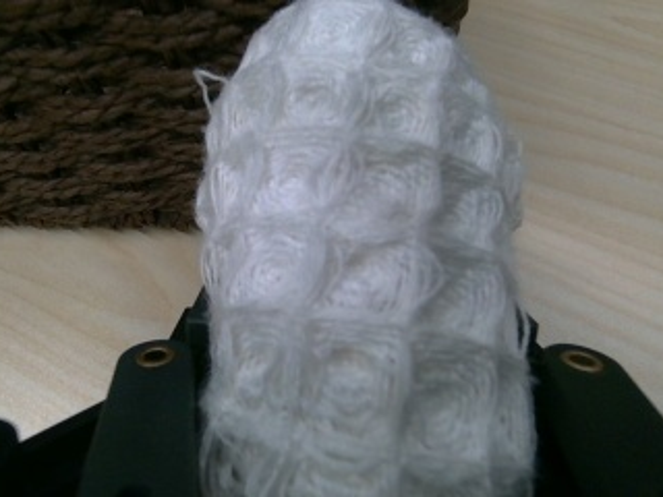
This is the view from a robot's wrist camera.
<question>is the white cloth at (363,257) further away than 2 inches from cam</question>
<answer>yes</answer>
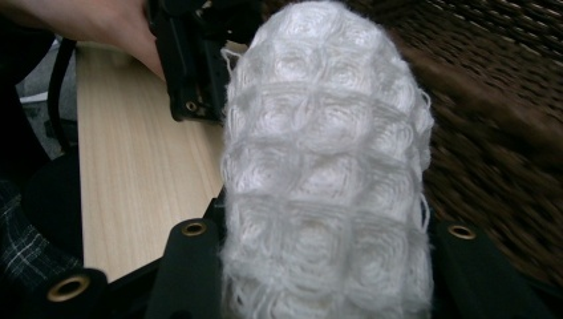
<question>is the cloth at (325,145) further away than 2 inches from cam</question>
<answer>yes</answer>
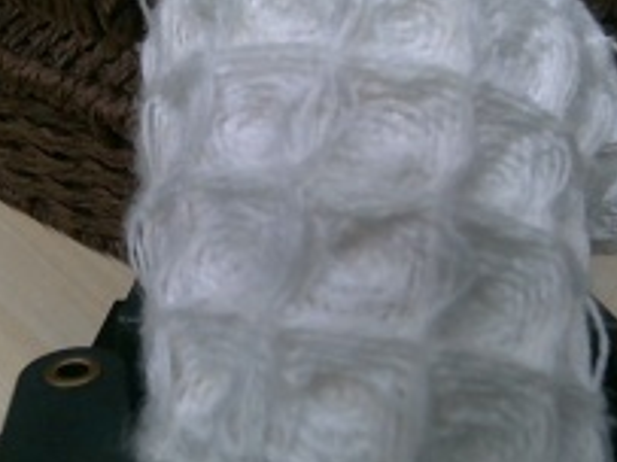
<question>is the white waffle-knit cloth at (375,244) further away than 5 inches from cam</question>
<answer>no</answer>
